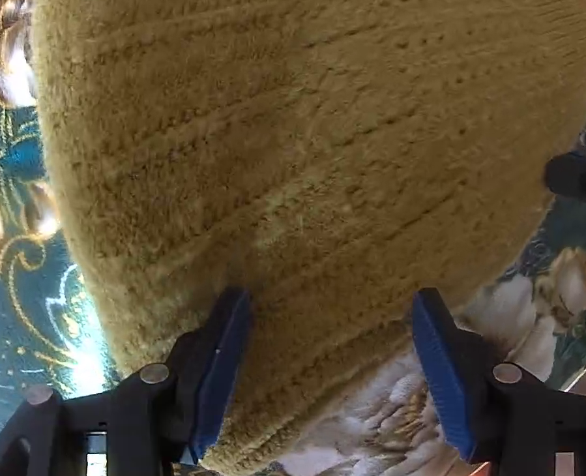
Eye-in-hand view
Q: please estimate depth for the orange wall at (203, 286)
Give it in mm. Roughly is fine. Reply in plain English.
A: I can't spot any orange wall.
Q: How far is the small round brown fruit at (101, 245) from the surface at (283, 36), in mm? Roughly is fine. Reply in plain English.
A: This photo doesn't show any small round brown fruit.
